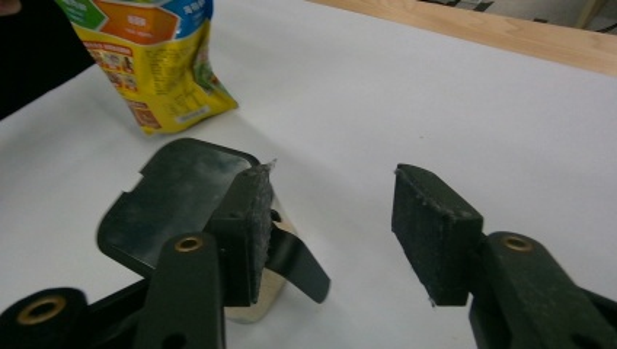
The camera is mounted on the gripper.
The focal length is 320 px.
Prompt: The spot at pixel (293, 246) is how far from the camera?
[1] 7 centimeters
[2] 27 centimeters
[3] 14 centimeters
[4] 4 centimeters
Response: [3]

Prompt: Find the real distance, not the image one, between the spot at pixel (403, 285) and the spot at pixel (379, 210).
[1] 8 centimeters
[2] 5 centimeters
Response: [2]

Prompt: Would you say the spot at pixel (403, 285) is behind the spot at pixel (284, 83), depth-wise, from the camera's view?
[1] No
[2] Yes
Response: [1]

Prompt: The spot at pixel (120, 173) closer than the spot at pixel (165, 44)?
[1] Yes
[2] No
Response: [2]

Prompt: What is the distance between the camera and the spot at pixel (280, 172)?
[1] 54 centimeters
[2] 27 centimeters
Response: [2]

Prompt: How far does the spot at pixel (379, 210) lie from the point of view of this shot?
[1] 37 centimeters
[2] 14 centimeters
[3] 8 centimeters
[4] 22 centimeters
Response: [4]

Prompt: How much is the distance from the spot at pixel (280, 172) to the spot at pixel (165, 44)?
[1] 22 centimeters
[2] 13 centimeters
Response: [2]

